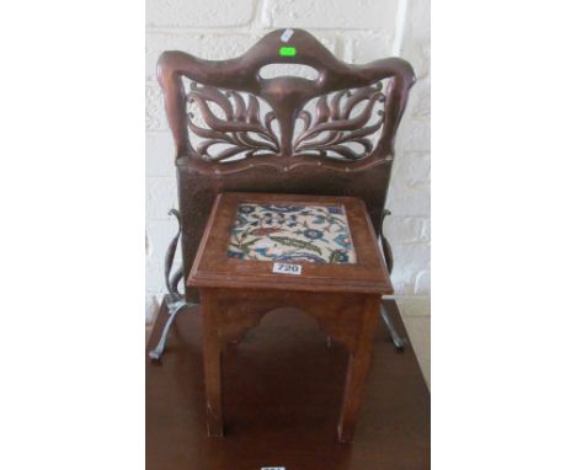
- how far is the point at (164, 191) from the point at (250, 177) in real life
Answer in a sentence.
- The distance of the point at (250, 177) from the point at (164, 191) is about 0.27m.
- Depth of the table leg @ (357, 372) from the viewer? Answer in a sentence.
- Looking through the camera, the table leg @ (357, 372) is about 1.10m away.
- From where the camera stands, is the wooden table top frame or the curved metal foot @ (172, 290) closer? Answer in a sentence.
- Between the wooden table top frame and the curved metal foot @ (172, 290), the one closer to the camera is the wooden table top frame.
